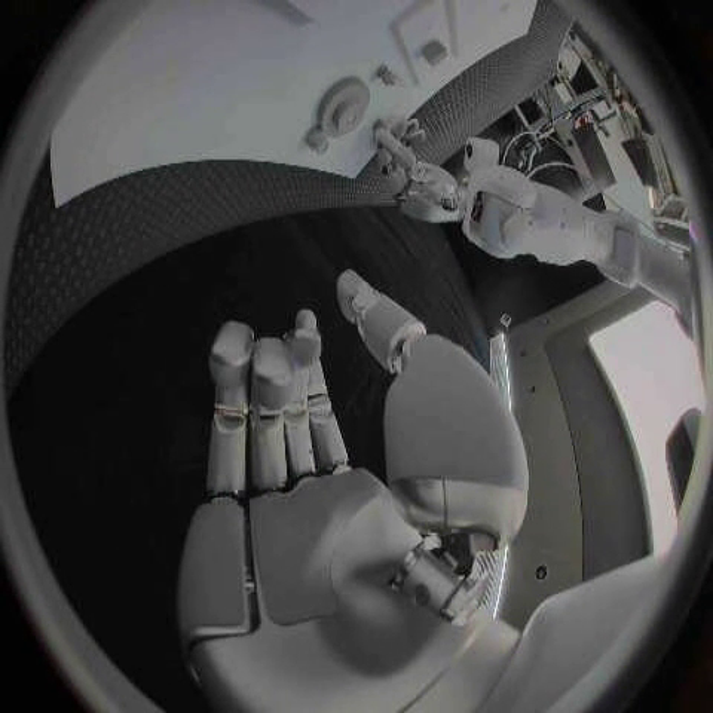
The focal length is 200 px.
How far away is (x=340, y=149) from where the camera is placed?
0.222 m

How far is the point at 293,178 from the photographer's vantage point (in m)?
0.221

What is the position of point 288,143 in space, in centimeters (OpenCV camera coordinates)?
(-6.5, -18.0, 16.0)

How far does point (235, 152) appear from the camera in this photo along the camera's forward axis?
0.410ft

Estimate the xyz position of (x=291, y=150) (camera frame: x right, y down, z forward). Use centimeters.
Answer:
(-6.5, -18.2, 17.2)

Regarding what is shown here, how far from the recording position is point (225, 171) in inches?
5.36

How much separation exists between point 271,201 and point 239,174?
80 mm

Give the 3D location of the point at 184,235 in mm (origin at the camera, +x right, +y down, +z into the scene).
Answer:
(-176, -103, 154)

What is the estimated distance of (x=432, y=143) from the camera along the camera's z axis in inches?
14.22

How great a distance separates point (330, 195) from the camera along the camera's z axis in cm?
32.9

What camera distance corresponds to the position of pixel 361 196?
432mm

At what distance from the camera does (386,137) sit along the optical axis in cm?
21.6

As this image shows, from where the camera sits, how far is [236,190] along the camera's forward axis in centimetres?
16.8

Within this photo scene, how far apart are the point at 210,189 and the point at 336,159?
18.3 cm
